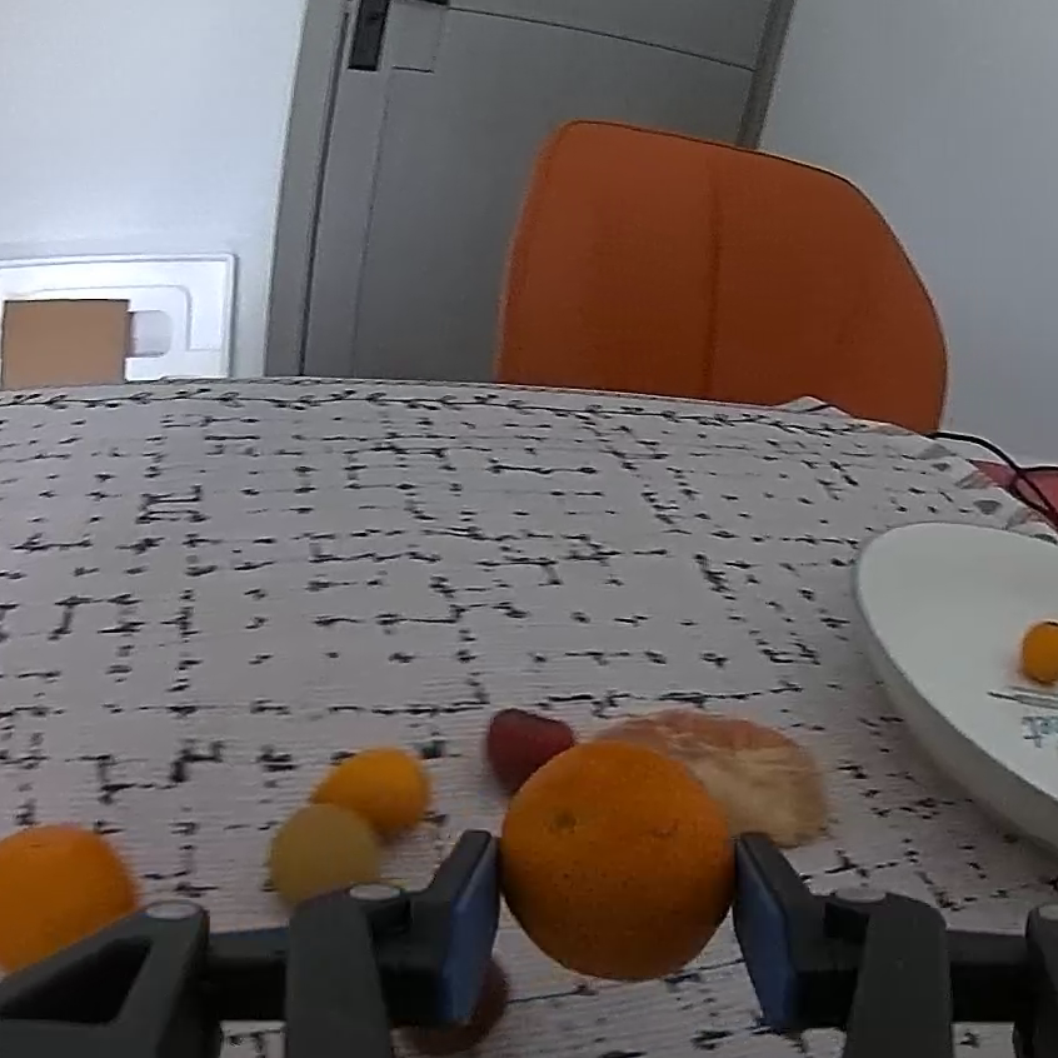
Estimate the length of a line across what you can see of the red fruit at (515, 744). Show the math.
Actual size ≈ 2.0 cm
Edge pixels: (490, 764), (549, 718)
Size in pixels = √((549 - 490)² + (764 - 718)²) = 75 px
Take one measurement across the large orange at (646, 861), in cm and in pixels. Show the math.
Actual size ≈ 3.4 cm
Edge pixels: (500, 861), (732, 861)
Size in pixels = 732 - 500 = 232 px
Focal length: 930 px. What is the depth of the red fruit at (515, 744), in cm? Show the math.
Depth = focal length · actual size / size in pixels = 930 · 2.0 / 75 = 24.8 cm
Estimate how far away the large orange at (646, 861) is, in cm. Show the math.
Depth = focal length · actual size / size in pixels = 930 · 3.4 / 232 = 13.6 cm
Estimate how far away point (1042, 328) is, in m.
1.101
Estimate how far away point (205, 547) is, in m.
0.324
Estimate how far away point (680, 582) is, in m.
0.368
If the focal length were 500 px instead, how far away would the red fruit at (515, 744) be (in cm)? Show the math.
Depth = focal length · actual size / size in pixels = 500 · 2.0 / 75 = 13.3 cm
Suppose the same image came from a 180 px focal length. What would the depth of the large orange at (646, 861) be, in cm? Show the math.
Depth = focal length · actual size / size in pixels = 180 · 3.4 / 232 = 2.6 cm
